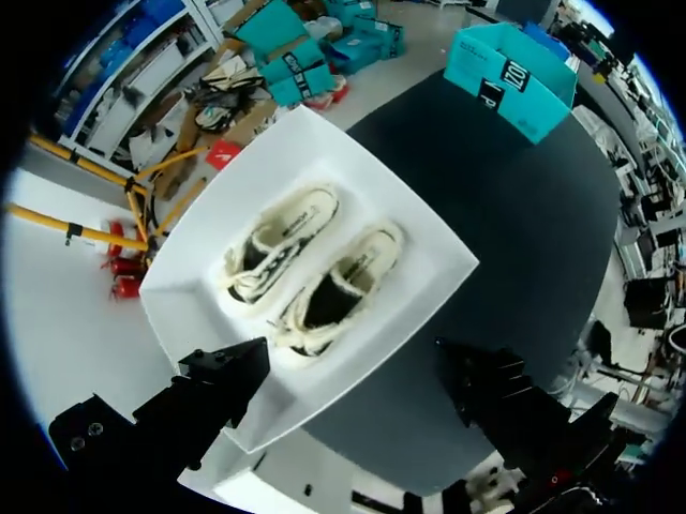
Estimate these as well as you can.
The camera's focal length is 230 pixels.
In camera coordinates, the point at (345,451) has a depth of 321 mm.
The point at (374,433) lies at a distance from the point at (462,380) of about 359 mm.
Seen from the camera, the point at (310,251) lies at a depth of 360 mm.
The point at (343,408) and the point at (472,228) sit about 379 mm from each other.
